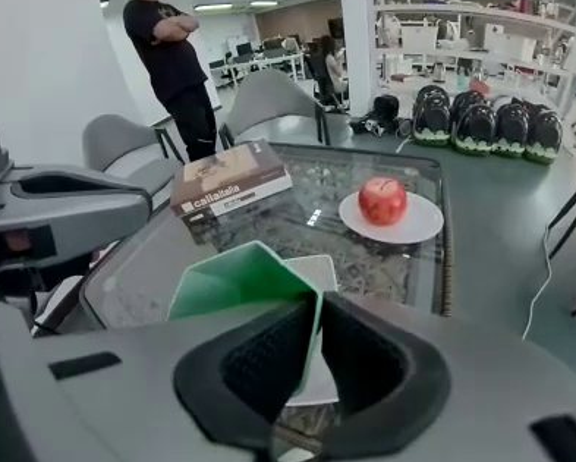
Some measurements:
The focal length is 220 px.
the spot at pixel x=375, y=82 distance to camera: 186.4 cm
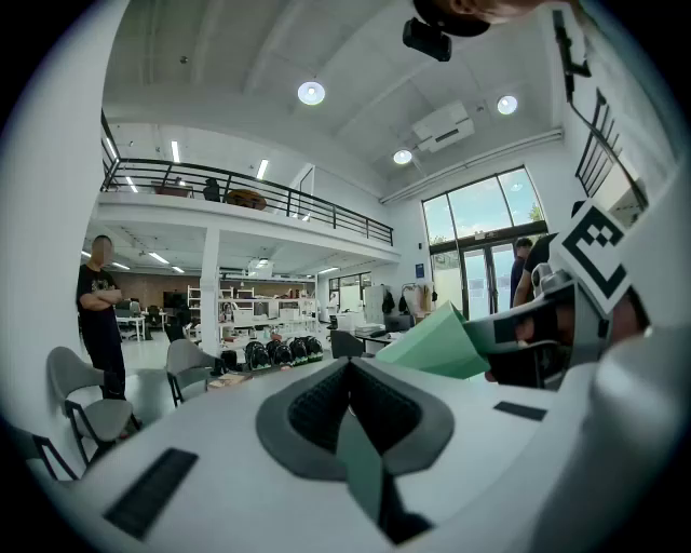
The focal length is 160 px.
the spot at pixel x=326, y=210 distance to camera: 405.1 cm
